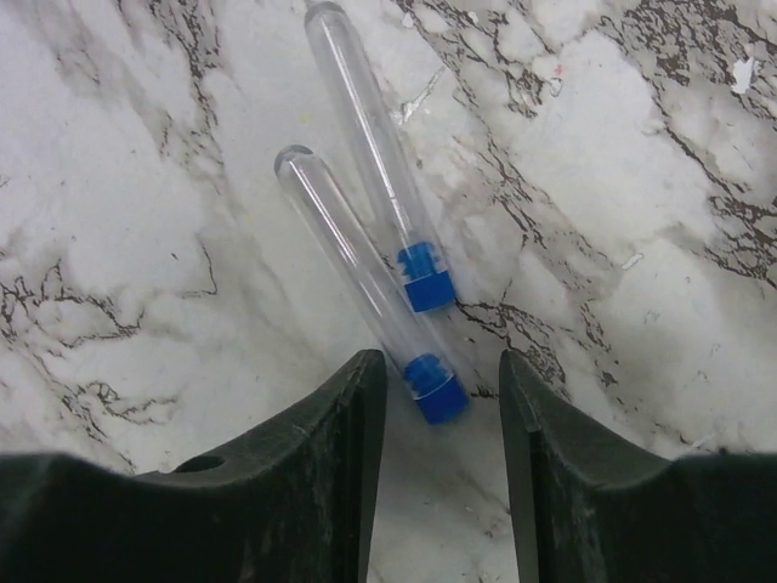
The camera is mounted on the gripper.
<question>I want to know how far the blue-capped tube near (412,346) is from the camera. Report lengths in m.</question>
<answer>0.152 m</answer>
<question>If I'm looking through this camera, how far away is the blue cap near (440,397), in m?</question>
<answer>0.150 m</answer>
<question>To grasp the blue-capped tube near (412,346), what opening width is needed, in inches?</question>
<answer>0.5 in</answer>
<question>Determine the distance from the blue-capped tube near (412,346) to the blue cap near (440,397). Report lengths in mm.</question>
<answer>17 mm</answer>
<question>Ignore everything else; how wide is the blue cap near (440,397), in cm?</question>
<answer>1.3 cm</answer>
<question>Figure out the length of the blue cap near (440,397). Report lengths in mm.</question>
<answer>20 mm</answer>
